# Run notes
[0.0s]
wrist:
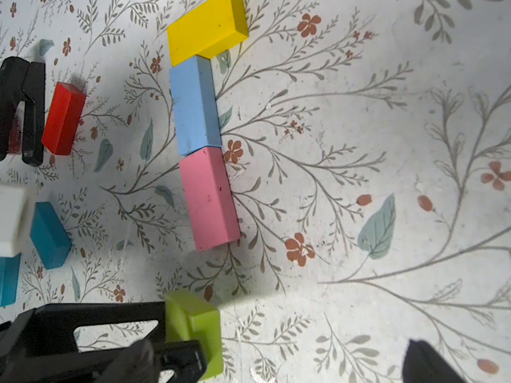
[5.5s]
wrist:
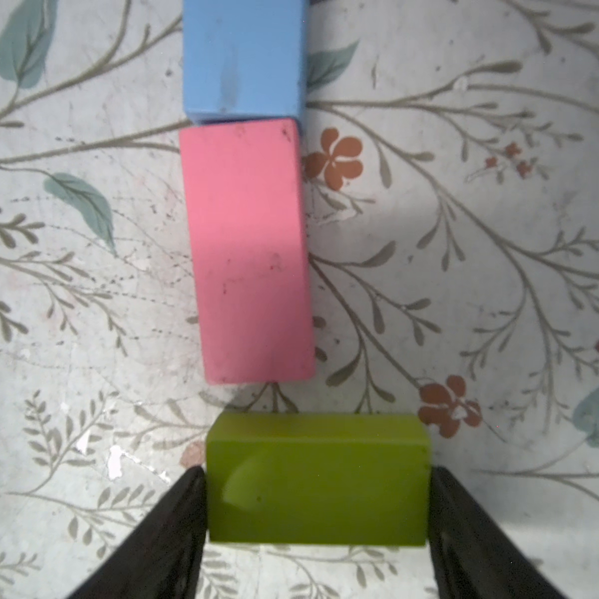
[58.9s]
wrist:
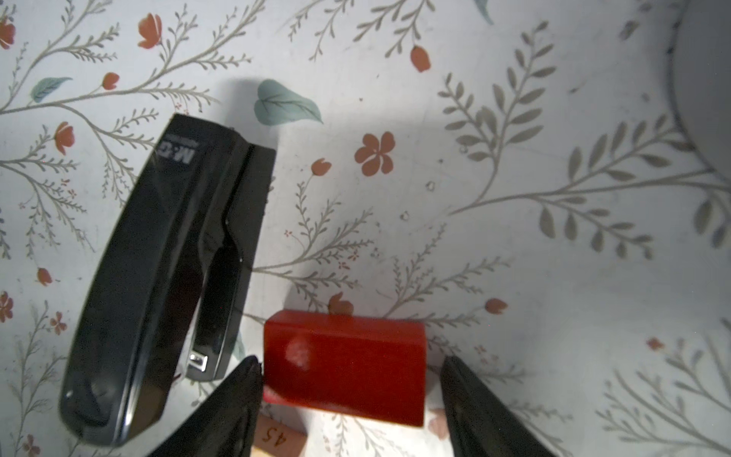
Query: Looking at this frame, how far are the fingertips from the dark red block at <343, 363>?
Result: Around 0.9 centimeters
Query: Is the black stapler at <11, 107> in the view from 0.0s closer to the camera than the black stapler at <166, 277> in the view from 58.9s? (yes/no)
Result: No
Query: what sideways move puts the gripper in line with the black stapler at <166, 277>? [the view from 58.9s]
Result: Left: 5.7 centimeters
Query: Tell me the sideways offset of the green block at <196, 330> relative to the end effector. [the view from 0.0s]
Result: Left: 4.5 centimeters
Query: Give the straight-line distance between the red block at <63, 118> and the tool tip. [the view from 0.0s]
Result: Around 32.4 centimeters
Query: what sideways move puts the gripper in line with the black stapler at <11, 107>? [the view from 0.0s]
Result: Left: 27.6 centimeters
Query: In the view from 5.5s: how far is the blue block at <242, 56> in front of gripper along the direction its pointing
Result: Around 3.0 centimeters
